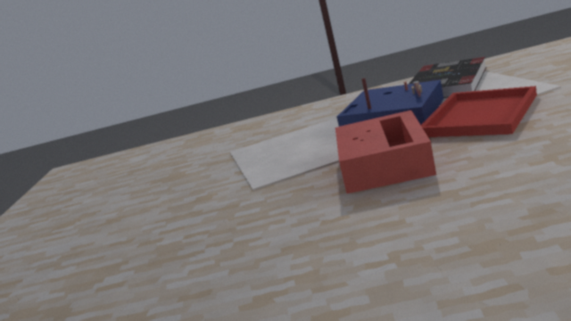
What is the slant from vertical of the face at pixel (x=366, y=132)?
90°

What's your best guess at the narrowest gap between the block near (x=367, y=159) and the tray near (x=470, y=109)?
5mm

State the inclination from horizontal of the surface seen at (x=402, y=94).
1°

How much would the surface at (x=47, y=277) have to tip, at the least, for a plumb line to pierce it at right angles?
0°

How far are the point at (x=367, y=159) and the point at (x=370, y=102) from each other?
281mm

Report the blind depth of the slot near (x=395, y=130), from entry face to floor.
38mm

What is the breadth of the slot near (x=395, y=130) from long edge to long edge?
31mm

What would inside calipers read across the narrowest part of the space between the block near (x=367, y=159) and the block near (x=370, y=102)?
44mm

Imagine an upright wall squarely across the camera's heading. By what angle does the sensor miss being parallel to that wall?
19°

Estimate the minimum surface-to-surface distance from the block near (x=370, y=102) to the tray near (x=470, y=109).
5mm

